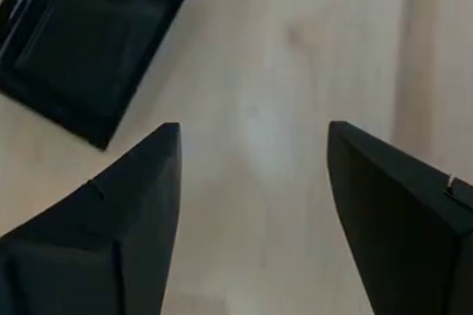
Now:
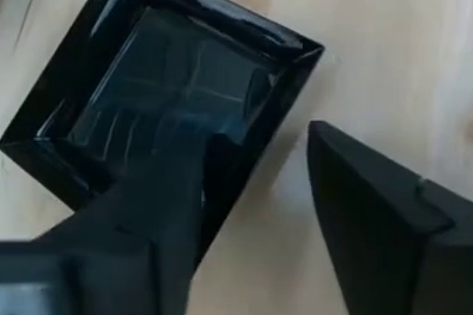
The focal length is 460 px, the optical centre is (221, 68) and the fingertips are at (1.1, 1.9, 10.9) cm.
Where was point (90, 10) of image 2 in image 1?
out of view
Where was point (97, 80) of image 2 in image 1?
[36, 22]
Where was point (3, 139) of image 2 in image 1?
out of view
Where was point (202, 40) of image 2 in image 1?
out of view
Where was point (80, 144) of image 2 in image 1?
[25, 67]
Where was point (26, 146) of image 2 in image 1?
out of view
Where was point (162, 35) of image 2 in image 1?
out of view
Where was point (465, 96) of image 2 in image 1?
[288, 13]
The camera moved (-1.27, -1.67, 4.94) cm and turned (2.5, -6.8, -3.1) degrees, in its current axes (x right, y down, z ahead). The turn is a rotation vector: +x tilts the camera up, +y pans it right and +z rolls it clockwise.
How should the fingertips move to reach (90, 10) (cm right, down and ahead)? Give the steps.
Same point in image 1: out of view, so can't triangulate
Depth ≈ 11.9 cm
Right of the camera = (x - centre x) · depth / focal length = (90 - 221) · 11.9 / 460 = -3.4 cm
Down from the camera = (y - centre y) · depth / focal length = (10 - 68) · 11.9 / 460 = -1.5 cm
Offset = (right, down, depth) - fingertips = (-3.4, -1.5, 11.9) - (1.1, 1.9, 10.9) = (-4.5, -3.4, 1.0) cm
Between the fingers? no
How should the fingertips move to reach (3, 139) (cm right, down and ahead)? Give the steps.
Same point in image 1: out of view, so can't triangulate
Depth ≈ 11.5 cm
Right of the camera = (x - centre x) · depth / focal length = (3 - 221) · 11.5 / 460 = -5.5 cm
Down from the camera = (y - centre y) · depth / focal length = (139 - 68) · 11.5 / 460 = 1.8 cm
Offset = (right, down, depth) - fingertips = (-5.5, 1.8, 11.5) - (1.1, 1.9, 10.9) = (-6.6, -0.1, 0.6) cm
Between the fingers? no
